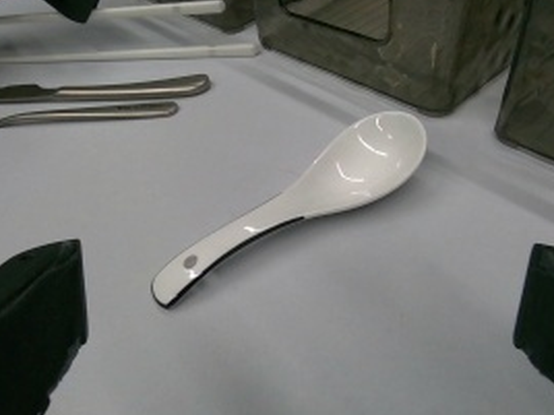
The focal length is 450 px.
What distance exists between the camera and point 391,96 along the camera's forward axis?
0.25 meters

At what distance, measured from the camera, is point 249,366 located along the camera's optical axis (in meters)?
0.15

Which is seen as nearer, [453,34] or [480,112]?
[453,34]

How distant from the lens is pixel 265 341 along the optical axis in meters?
0.16

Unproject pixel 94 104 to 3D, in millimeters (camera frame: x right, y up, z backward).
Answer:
(-123, 69, -297)

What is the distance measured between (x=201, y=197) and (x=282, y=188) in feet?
0.13

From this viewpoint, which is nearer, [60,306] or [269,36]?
[60,306]

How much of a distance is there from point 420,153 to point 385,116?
0.03 metres

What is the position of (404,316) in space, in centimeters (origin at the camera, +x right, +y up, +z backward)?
(4.5, -3.9, -16.1)

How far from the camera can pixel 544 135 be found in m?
0.20

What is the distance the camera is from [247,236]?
0.18 metres

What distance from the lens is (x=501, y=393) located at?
0.14 m

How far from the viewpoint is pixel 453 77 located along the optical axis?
224 mm

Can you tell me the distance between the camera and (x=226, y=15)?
33.1 centimetres

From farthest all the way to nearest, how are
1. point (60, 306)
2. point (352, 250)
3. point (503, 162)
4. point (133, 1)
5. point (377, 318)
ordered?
point (133, 1)
point (503, 162)
point (352, 250)
point (377, 318)
point (60, 306)

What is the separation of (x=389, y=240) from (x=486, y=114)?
9.7cm

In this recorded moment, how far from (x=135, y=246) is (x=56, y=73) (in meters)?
0.21

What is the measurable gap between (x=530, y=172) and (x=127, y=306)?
181 millimetres

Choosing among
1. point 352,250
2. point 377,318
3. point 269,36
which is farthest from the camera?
point 269,36

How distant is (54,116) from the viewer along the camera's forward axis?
0.29m

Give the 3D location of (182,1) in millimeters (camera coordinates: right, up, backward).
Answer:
(-76, 167, -364)

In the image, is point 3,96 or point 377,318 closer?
point 377,318

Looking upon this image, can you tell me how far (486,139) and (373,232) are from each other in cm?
7.9
